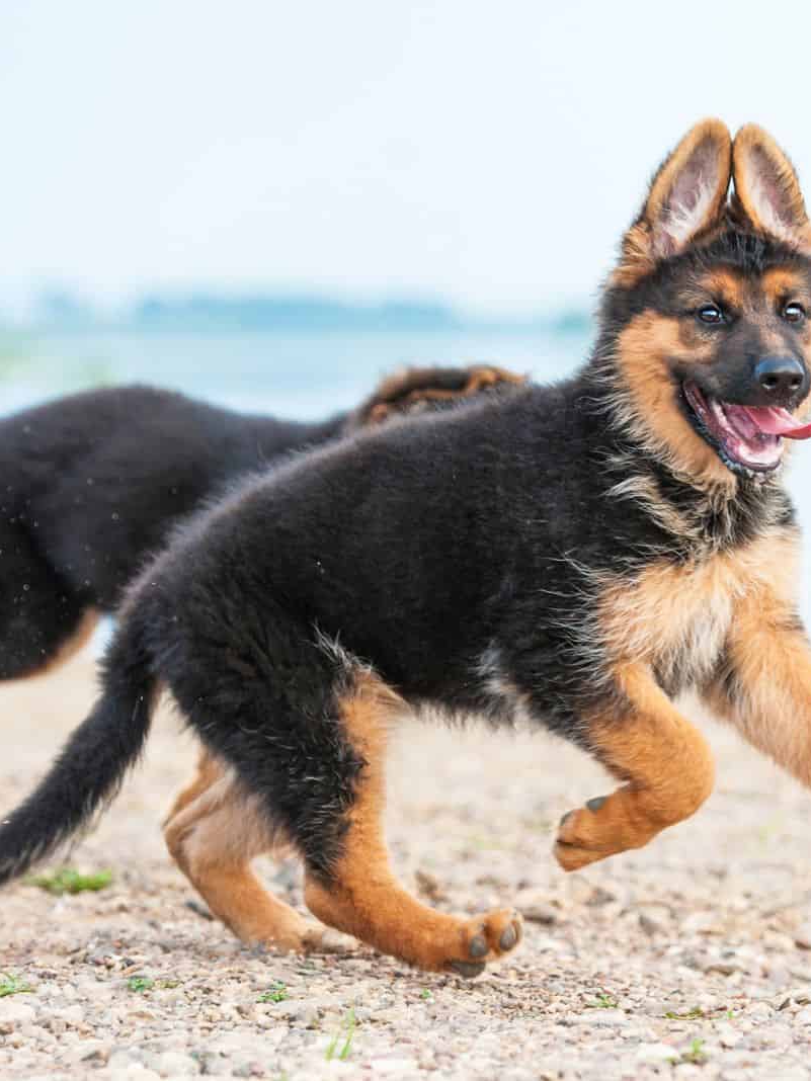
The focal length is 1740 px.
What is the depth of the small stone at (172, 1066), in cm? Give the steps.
Edge pixels: (150, 1066), (200, 1066)
True size ≈ 12.4 cm
Size in the image = 200 − 150 = 50 px
Distance = focal length × true size ÷ size in the image = 1740 × 12.4 ÷ 50 = 431.5 cm
